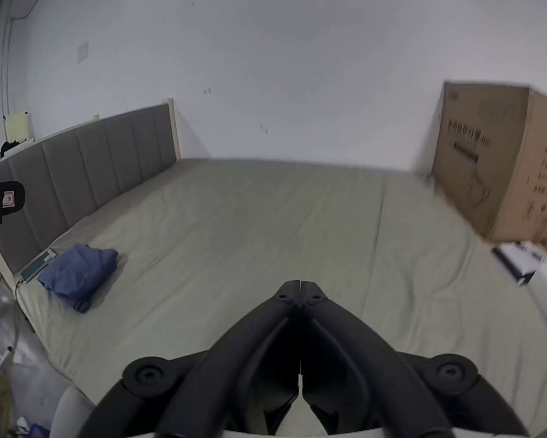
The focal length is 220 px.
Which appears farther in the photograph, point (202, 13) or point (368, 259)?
point (202, 13)

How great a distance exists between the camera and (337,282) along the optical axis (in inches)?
17.65

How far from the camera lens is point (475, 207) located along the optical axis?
547 millimetres

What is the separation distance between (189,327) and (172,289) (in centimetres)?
10.9

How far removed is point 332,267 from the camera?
487 millimetres

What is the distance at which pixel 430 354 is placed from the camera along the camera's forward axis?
27.2cm

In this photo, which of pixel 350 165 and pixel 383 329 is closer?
pixel 383 329

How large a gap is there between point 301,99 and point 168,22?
98.1cm

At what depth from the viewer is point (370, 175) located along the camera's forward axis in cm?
93.8

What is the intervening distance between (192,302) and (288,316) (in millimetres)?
406

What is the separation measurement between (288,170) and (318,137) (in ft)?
0.81

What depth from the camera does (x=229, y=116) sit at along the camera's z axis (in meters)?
1.10

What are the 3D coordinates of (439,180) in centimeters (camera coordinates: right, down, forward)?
(80.9, -16.6, 85.0)

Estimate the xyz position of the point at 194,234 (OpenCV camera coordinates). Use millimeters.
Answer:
(-229, 48, 615)

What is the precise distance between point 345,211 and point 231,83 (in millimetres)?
890

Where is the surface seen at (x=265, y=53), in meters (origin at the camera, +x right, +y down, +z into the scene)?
(-0.061, -0.806, 0.872)

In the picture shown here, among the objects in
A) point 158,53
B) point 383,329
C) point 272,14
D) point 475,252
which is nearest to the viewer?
point 383,329

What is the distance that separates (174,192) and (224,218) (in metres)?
0.34

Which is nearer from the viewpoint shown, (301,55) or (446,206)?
(446,206)

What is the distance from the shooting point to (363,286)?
0.43 metres

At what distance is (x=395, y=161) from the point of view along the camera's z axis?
0.99 m

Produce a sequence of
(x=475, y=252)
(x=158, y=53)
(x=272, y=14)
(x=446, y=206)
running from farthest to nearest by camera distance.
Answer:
1. (x=158, y=53)
2. (x=272, y=14)
3. (x=446, y=206)
4. (x=475, y=252)

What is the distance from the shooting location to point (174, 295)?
1.420 ft
